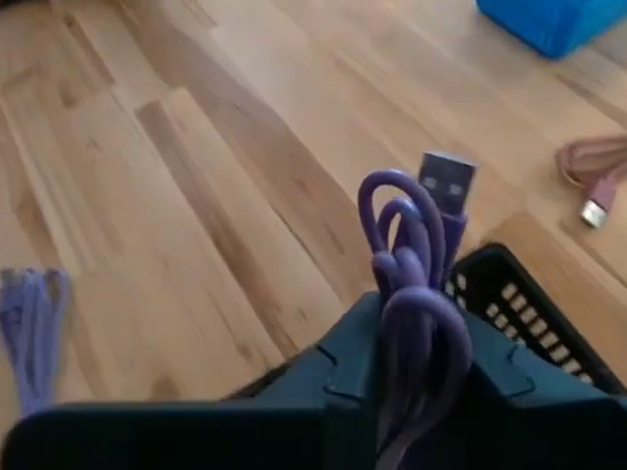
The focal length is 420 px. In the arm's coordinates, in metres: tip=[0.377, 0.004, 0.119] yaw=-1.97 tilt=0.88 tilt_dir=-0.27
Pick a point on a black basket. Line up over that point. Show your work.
Black basket: pixel (494, 289)
Spot straight below the gripper: (408, 307)
Offset right in the picture: about 0.037 m
Offset up in the picture: about 0.041 m
Picture right, in the arm's axes = (cos(yaw), sin(yaw)) = (cos(-1.97), sin(-1.97)) = (-0.389, -0.921)
Picture up, in the arm's axes = (-sin(yaw), cos(yaw)) = (0.921, -0.389)
Move = offset right * picture right + offset up * picture up = 0.037 * (-0.389, -0.921) + 0.041 * (0.921, -0.389) = (0.023, -0.050) m
New position = tip + move = (0.377, 0.004) + (0.023, -0.050) = (0.400, -0.046) m
Length of the move = sqrt(0.023^2 + (-0.050)^2) = 0.055 m
Lined up before the move (within 0.02 m)? 0.055 >= 0.02, so no
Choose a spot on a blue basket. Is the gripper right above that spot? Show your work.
Blue basket: pixel (555, 25)
Spot straight below the gripper: (408, 307)
Offset right in the picture: about 0.106 m
Offset up in the picture: about 0.236 m
Picture right, in the arm's axes = (cos(yaw), sin(yaw)) = (cos(-1.97), sin(-1.97)) = (-0.389, -0.921)
Picture up, in the arm's axes = (-sin(yaw), cos(yaw)) = (0.921, -0.389)
Move = offset right * picture right + offset up * picture up = 0.106 * (-0.389, -0.921) + 0.236 * (0.921, -0.389) = (0.176, -0.189) m
New position = tip + move = (0.377, 0.004) + (0.176, -0.189) = (0.553, -0.185) m
Length of the move = sqrt(0.176^2 + (-0.189)^2) = 0.258 m
Lined up (within 0.02 m)? 0.258 >= 0.02, so no
